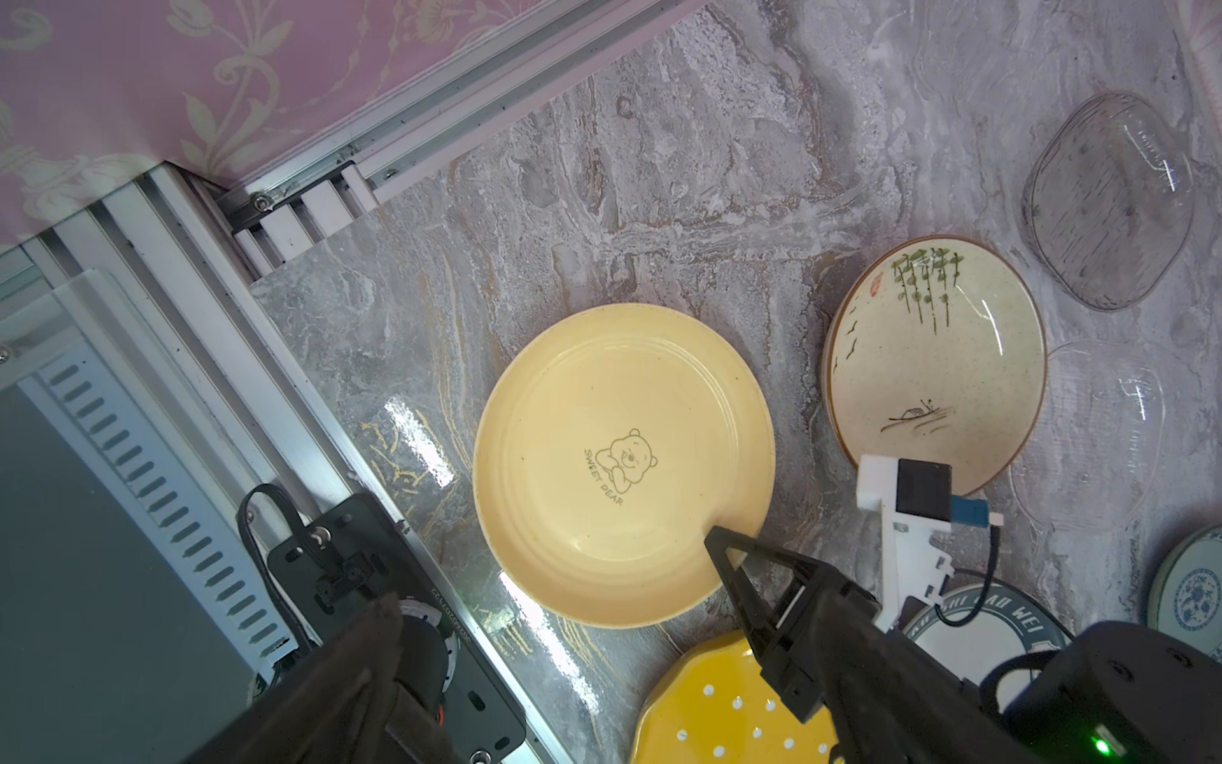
the cream plate at (625,452) width across (centimeters):
18.0
